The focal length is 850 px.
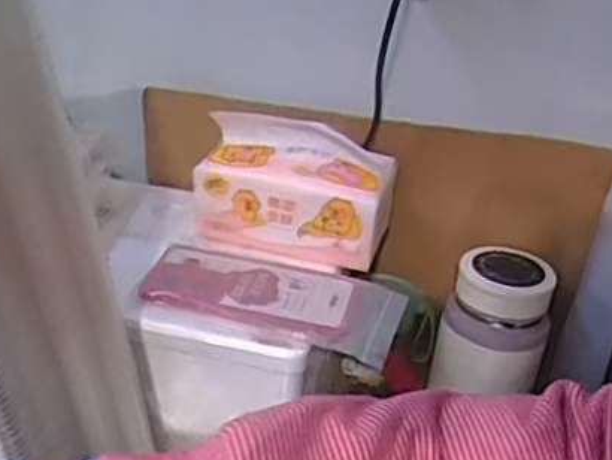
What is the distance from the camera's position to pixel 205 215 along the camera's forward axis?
0.748 meters

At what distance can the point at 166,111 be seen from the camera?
806 mm

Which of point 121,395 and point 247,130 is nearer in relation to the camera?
point 121,395

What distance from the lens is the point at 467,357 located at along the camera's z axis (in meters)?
0.767

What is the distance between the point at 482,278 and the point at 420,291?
0.381ft

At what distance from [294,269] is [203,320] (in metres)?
0.099

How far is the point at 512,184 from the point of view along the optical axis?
30.18 inches

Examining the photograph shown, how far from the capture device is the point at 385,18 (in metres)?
0.796

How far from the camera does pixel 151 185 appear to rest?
0.858 meters

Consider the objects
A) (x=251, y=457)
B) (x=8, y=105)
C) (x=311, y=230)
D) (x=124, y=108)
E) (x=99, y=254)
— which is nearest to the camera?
(x=251, y=457)

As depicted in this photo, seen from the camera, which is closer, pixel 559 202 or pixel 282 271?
pixel 282 271

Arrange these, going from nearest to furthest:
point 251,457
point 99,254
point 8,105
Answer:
point 251,457 → point 8,105 → point 99,254

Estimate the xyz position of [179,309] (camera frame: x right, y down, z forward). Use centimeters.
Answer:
(-9.8, 6.2, 65.1)

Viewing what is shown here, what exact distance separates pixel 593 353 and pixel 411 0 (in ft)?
1.262

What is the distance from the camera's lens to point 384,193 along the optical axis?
725 millimetres

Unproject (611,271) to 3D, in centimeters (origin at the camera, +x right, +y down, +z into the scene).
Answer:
(29.2, 4.0, 82.5)

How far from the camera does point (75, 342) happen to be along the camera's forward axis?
53.7cm

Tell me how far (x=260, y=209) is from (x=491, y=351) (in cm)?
24.4

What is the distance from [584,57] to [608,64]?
4.0cm

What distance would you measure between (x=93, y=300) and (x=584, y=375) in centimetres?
52.0

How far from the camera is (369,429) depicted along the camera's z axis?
0.323 metres

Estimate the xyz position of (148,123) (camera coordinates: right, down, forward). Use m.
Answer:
(-0.154, -0.103, 0.830)

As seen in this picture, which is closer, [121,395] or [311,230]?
[121,395]
